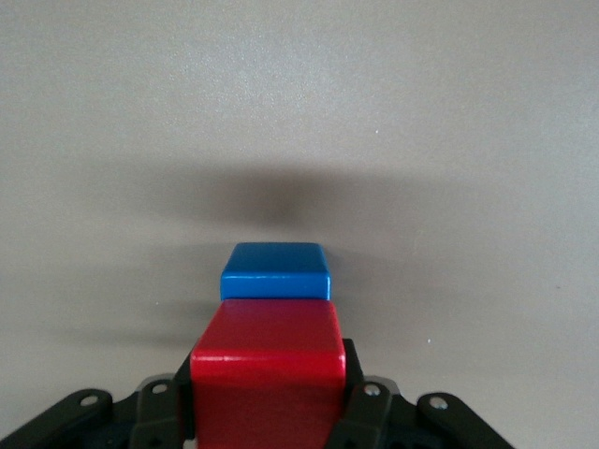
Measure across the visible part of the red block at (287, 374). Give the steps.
True size ≈ 5.0 cm
Edge pixels: (191, 374), (344, 374)
Size in the image = 344 - 191 = 153 px
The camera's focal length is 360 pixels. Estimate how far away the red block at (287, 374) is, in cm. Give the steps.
Depth = focal length · true size / size in the image = 360 · 5.0 / 153 = 11.8 cm
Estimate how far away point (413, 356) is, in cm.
22.7
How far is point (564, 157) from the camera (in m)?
0.201
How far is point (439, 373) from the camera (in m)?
0.231
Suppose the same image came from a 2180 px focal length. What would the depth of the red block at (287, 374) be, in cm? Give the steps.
Depth = focal length · true size / size in the image = 2180 · 5.0 / 153 = 71.2 cm
